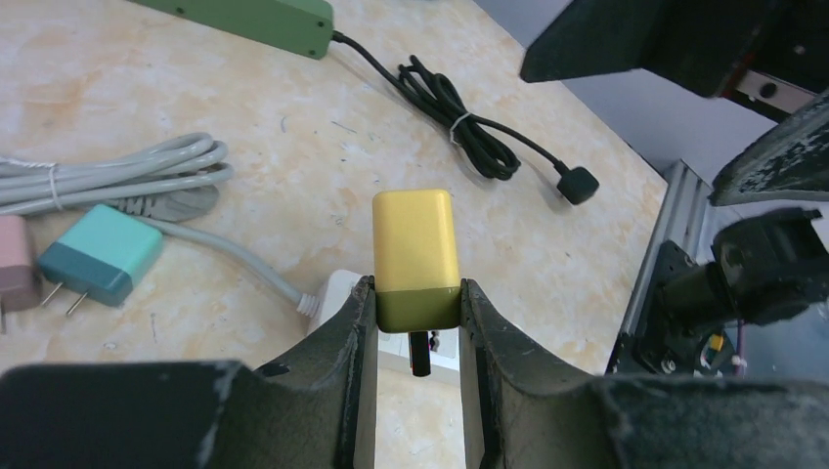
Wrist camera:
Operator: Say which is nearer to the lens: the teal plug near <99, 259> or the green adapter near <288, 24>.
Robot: The teal plug.
